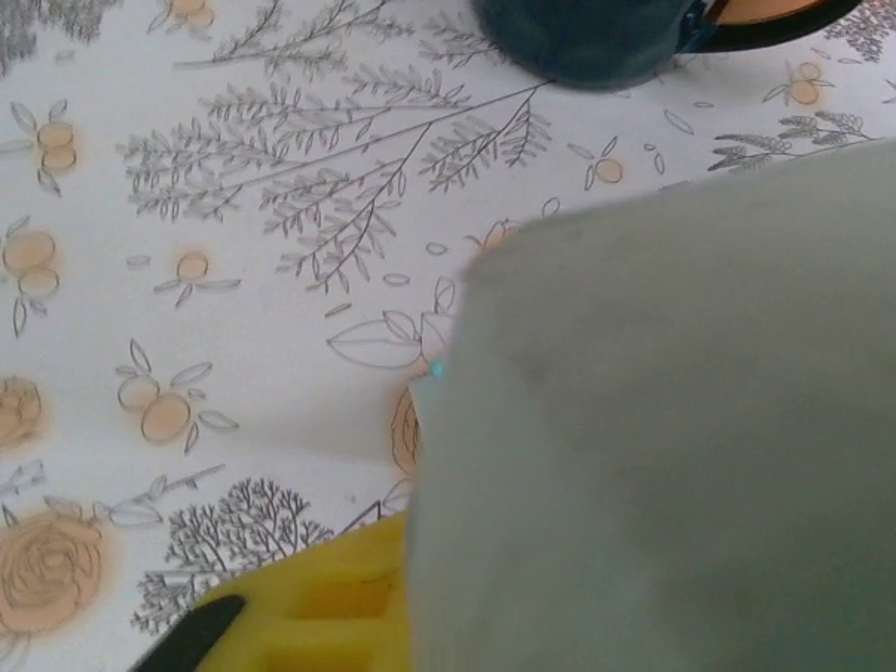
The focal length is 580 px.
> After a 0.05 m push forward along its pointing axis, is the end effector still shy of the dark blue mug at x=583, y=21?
yes
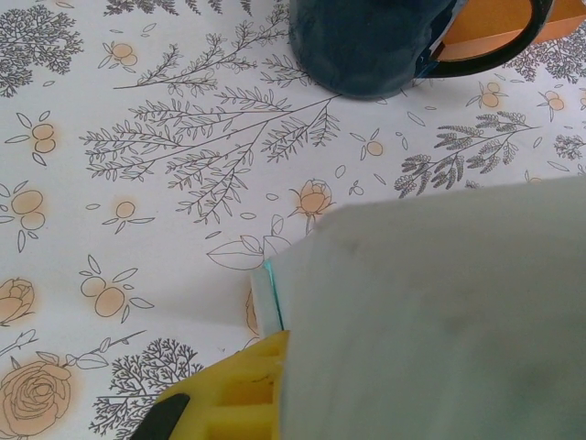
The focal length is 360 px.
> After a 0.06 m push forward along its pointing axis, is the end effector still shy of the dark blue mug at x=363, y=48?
yes
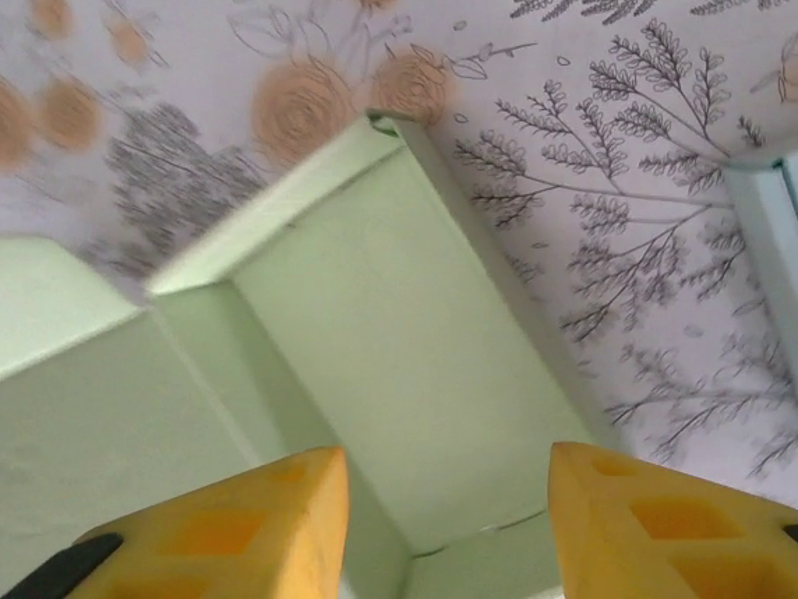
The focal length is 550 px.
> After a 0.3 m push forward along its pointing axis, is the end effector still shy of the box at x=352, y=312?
no
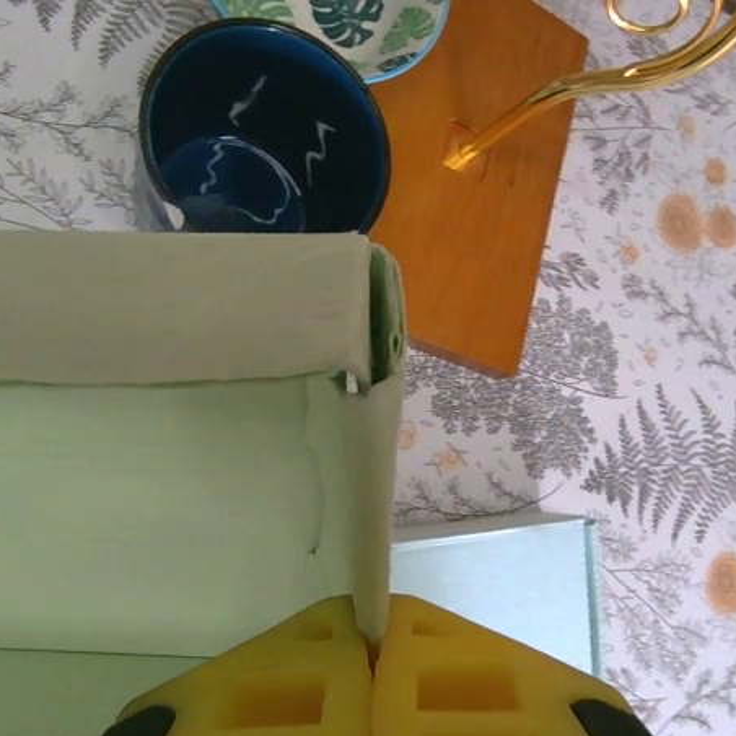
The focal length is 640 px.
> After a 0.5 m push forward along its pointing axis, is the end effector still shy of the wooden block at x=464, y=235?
no
